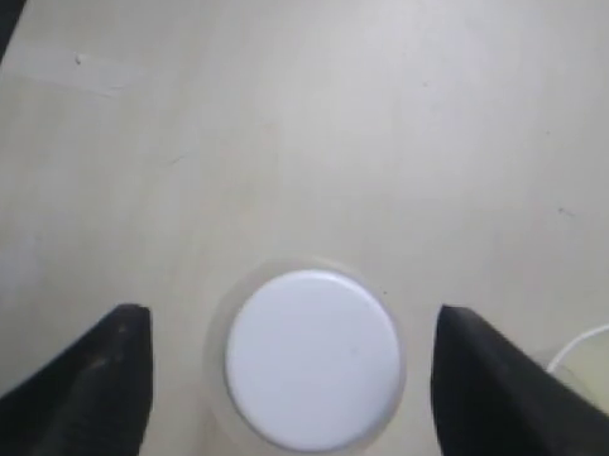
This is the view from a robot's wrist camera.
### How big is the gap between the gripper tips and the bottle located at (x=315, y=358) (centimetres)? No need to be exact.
2

